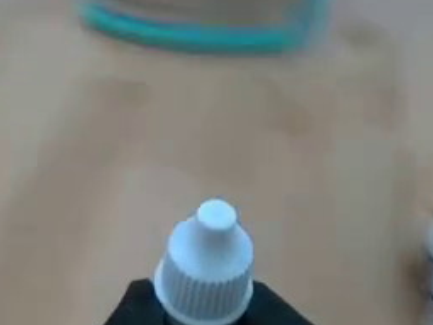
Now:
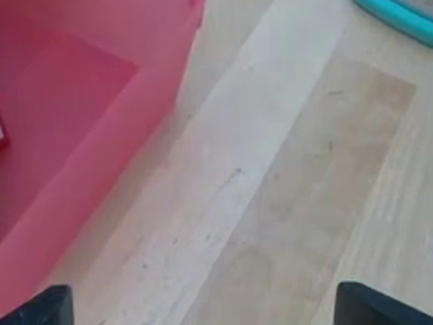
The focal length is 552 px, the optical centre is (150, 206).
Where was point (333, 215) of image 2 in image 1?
[73, 215]
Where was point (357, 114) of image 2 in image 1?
[91, 121]
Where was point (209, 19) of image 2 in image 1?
out of view
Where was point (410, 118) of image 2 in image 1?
[139, 112]
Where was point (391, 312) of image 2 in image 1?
on the gripper
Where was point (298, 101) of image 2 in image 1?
[36, 123]
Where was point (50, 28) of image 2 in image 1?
out of view
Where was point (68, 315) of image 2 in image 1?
on the gripper
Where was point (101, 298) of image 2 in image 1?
out of view
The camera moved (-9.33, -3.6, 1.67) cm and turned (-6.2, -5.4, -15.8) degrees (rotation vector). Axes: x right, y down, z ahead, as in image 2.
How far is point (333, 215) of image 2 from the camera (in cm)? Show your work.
In image 1: (73, 215)
Lens distortion: small
With the camera's turn undone = (73, 215) rotated by (6.2, 5.4, 15.8) degrees = (133, 142)
Shift in x = 133 - 333 = -200 px
Pixels from centre = 133 - 150 = -17 px
Depth = (focal length × move right - pixels from centre × move ahead) / shift = (552 × (-9.33) - (-17) × 1.67) / (-200) = (-5150.16 - (-28.39)) / (-200) = -5121.77 / (-200) = 25.6 cm
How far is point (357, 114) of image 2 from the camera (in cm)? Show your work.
In image 1: (91, 121)
Lens distortion: small
With the camera's turn undone = (91, 121) rotated by (6.2, 5.4, 15.8) degrees = (176, 54)
Shift in x = 176 - 357 = -181 px
Pixels from centre = 176 - 150 = 26 px
Depth = (focal length × move right - pixels from centre × move ahead) / shift = (552 × (-9.33) - 26 × 1.67) / (-181) = (-5150.16 - 43.42) / (-181) = -5193.58 / (-181) = 28.7 cm
